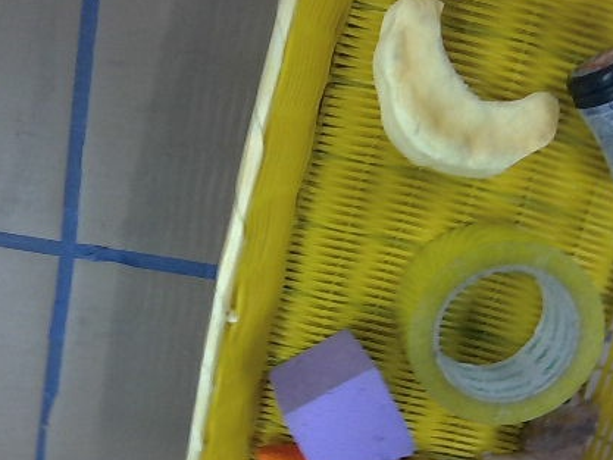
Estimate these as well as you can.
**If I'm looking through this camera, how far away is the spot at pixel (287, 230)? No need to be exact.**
Around 414 mm

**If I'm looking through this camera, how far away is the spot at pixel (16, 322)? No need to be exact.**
Around 437 mm

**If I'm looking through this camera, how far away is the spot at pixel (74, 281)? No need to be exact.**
Around 433 mm

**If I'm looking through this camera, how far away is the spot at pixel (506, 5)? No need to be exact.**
Around 401 mm

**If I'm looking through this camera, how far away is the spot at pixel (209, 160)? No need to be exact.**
Around 420 mm

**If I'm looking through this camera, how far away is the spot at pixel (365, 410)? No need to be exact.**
Around 380 mm

